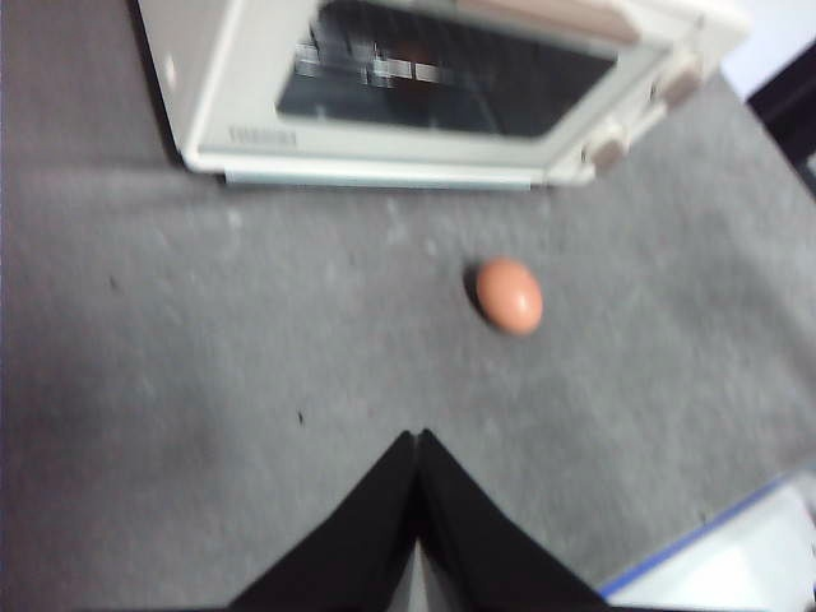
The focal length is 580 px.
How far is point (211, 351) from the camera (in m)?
0.319
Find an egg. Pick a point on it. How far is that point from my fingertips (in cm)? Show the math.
Where the fingertips would meet: pixel (422, 445), depth ≈ 12.3 cm
Egg: pixel (510, 296), depth ≈ 42.3 cm
Forward = object depth - fingertip depth = 42.3 - 12.3 = 30.0 cm
Right of the fingertips ≈ 6.7 cm
Down from the fingertips ≈ -3.7 cm
Distance = √(forward² + right² + down²) = √(30.0² + 6.7² + (-3.7)²) = 31.0 cm
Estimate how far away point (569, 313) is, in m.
0.487
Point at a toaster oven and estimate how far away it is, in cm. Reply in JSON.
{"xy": [383, 115], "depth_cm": 36.2}
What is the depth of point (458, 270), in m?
0.446
